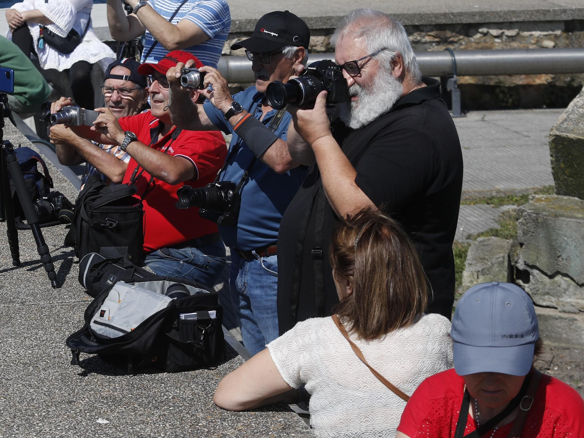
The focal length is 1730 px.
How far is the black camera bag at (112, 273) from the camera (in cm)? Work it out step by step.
Endpoints: (89, 295), (153, 273)
Real size ≈ 29.6 cm
Size in the image = sqrt((153 - 89)^2 + (295 - 273)^2) = 68 px
Depth = focal length * real size / size in the image = 1730 * 29.6 / 68 = 753.1 cm
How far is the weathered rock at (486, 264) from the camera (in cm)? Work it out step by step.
Endpoints: (511, 241), (462, 291)
Real size ≈ 39.4 cm
Size in the image = sqrt((511 - 462)^2 + (291 - 241)^2) = 70 px
Depth = focal length * real size / size in the image = 1730 * 39.4 / 70 = 973.7 cm
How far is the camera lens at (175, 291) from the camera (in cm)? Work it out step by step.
Endpoints: (166, 289), (190, 295)
Real size ≈ 9.6 cm
Size in the image = sqrt((190 - 166)^2 + (295 - 289)^2) = 25 px
Depth = focal length * real size / size in the image = 1730 * 9.6 / 25 = 664.3 cm
